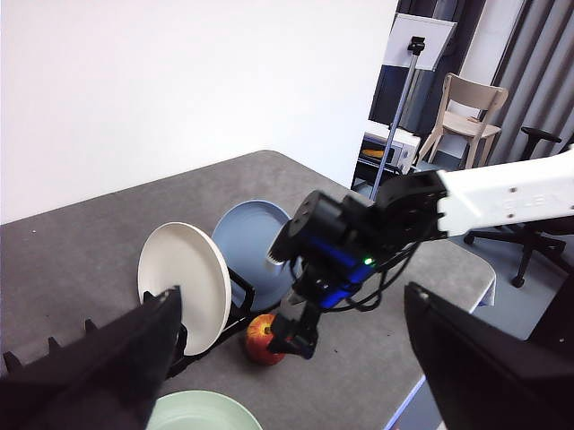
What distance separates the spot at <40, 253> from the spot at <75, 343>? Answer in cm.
~80.0 cm
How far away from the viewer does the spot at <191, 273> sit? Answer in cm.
~62.3 cm
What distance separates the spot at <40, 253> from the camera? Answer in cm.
~76.8 cm
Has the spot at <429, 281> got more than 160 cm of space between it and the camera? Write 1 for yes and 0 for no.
0
